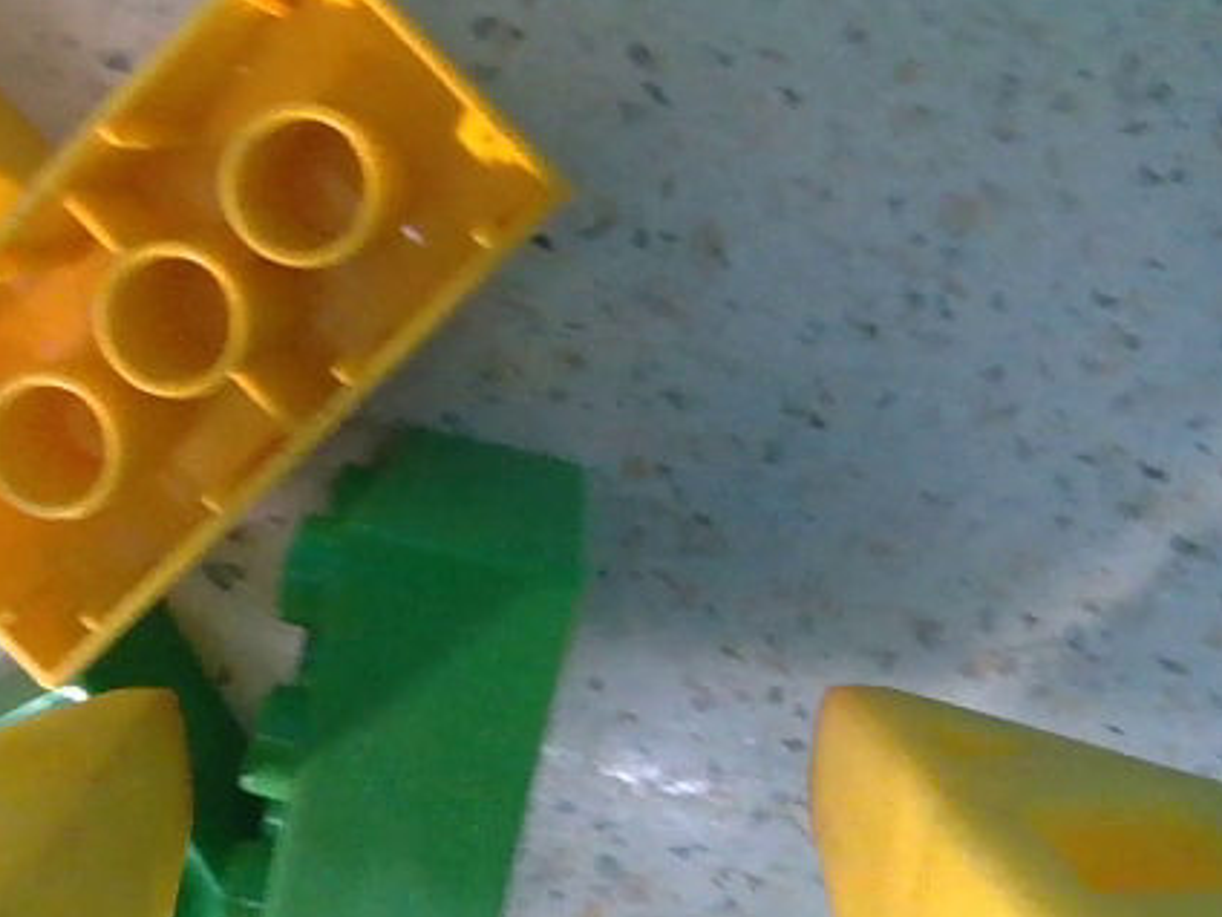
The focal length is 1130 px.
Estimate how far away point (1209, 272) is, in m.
0.107
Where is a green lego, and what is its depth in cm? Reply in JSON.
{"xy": [436, 575], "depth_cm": 8.6}
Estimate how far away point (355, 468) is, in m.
0.114
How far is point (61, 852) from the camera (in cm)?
6.7
